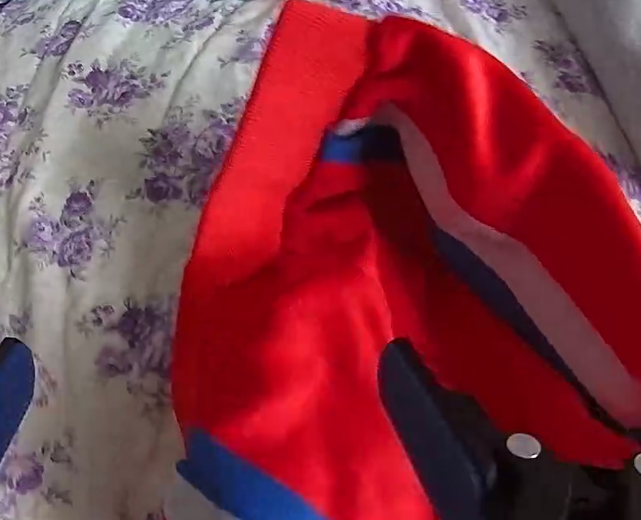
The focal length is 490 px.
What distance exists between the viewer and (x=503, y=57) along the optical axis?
29.0 cm

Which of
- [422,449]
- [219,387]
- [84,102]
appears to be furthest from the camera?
[84,102]

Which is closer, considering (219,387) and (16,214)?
(219,387)

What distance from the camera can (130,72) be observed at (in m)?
0.269

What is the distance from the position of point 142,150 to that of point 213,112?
0.144ft

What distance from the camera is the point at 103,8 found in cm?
29.8

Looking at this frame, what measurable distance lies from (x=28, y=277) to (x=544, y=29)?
14.82 inches

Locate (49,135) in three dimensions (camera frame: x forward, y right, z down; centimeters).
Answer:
(24.2, -15.2, -7.1)

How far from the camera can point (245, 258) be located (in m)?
0.168

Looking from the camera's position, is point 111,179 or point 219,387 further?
point 111,179

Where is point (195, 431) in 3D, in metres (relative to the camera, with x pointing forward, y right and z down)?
(0.133, -0.034, 0.050)

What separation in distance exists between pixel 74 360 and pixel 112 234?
0.064 m

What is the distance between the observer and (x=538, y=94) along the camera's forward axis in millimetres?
277

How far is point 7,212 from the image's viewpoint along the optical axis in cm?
21.9

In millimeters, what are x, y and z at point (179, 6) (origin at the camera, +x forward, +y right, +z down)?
(303, -93, -179)

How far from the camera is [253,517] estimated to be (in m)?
0.112

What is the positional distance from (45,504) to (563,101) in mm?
350

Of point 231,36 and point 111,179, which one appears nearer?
point 111,179

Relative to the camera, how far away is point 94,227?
0.716 ft

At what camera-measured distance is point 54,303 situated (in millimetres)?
198

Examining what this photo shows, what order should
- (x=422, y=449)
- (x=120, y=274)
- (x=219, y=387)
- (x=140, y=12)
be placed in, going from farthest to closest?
1. (x=140, y=12)
2. (x=120, y=274)
3. (x=219, y=387)
4. (x=422, y=449)

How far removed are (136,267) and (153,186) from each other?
4.6cm

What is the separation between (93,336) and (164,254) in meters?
0.049
